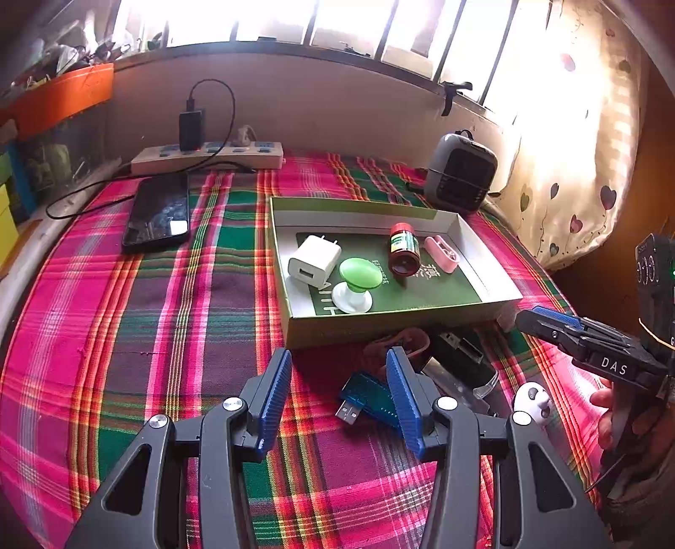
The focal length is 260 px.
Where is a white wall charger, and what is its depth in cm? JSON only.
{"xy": [314, 257], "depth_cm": 20.8}
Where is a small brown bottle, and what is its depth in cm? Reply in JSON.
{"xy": [403, 249], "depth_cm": 23.1}
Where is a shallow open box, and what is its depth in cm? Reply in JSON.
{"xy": [485, 262], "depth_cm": 27.6}
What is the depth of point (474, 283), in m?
0.278
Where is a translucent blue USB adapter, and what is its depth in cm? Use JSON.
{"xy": [363, 399], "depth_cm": 14.6}
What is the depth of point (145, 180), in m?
0.268
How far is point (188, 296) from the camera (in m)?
0.182
